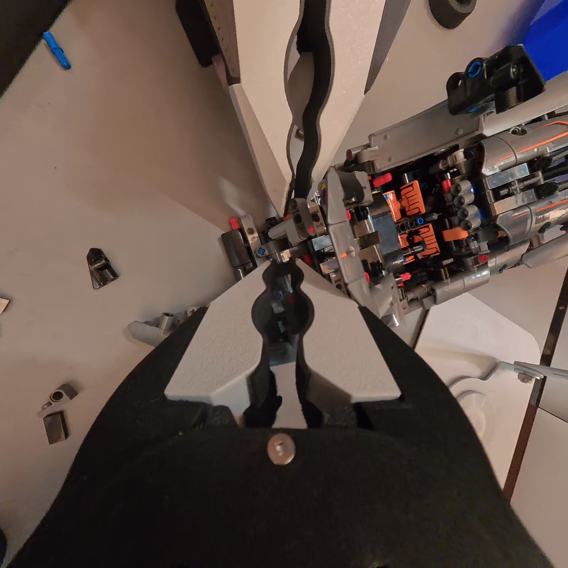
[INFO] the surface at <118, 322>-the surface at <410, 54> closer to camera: surface at <118, 322>
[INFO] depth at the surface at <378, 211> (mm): 148
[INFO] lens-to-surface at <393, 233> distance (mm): 153
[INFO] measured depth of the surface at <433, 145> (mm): 144
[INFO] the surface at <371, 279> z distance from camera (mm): 144
